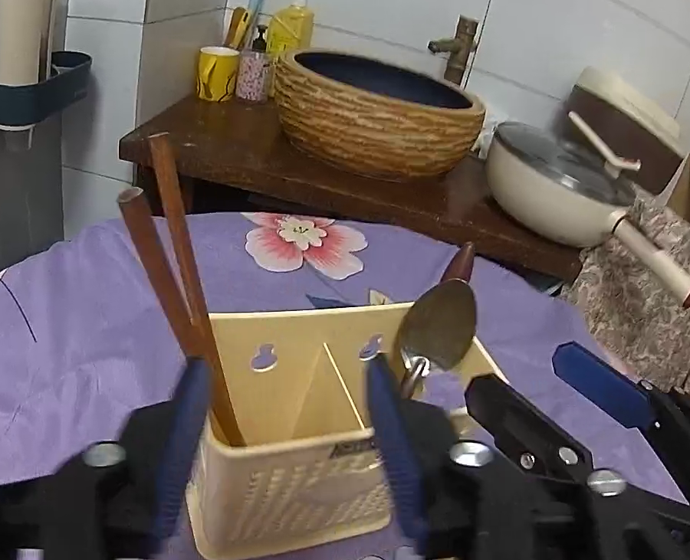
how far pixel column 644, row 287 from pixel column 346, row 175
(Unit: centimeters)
roughly 55.6 cm
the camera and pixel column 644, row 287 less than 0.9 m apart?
yep
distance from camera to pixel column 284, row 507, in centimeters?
roughly 20.6 cm
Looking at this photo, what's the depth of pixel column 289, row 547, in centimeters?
roughly 26.2 cm
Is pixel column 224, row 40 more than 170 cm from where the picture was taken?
nope
